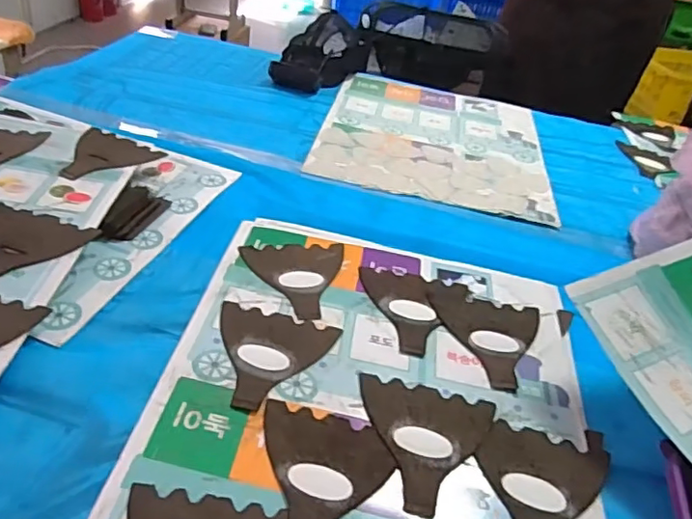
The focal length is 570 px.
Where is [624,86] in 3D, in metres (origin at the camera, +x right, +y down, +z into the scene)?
(0.763, -0.477, 1.633)

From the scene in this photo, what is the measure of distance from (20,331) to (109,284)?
10.9 cm

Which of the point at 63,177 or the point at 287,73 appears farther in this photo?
the point at 287,73

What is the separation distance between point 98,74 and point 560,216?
0.81 m

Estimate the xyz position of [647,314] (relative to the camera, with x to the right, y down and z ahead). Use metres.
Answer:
(0.275, 0.052, 0.544)

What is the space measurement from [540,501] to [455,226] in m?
0.39

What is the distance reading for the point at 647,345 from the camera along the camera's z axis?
52.6 cm

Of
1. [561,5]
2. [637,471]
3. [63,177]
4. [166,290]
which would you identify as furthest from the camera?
[561,5]

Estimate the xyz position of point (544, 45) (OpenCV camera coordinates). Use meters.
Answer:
(0.533, -0.579, 1.588)

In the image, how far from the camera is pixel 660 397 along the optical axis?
497 mm

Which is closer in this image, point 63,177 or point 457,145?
point 63,177

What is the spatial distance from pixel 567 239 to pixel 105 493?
0.64m

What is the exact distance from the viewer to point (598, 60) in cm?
155.8

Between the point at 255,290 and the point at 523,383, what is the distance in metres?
0.29

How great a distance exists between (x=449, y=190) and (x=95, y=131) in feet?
1.70

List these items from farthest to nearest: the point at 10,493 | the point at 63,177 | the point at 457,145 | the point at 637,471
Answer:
1. the point at 457,145
2. the point at 63,177
3. the point at 637,471
4. the point at 10,493

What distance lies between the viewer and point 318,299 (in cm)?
61.6

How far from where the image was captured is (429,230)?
759 mm

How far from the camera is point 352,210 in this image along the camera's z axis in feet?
2.52

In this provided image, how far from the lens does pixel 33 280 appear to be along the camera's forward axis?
0.54 m

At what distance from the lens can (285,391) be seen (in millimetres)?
511

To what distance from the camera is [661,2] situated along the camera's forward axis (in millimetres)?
1537

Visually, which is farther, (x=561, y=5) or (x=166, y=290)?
(x=561, y=5)
